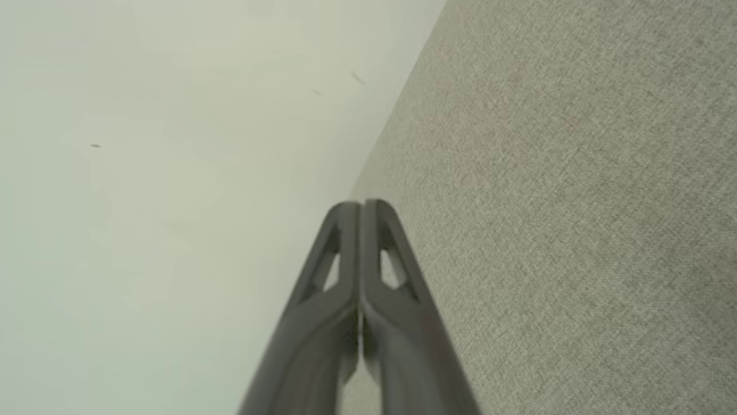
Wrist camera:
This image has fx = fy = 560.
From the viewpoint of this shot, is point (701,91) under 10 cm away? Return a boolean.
False
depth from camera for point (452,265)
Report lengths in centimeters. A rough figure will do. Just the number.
29
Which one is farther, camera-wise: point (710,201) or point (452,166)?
point (452,166)
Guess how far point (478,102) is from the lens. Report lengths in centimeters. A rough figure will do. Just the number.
33
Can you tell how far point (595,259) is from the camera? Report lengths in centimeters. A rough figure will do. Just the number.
20
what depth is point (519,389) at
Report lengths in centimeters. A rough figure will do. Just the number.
21
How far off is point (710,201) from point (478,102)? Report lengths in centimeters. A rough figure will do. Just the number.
18
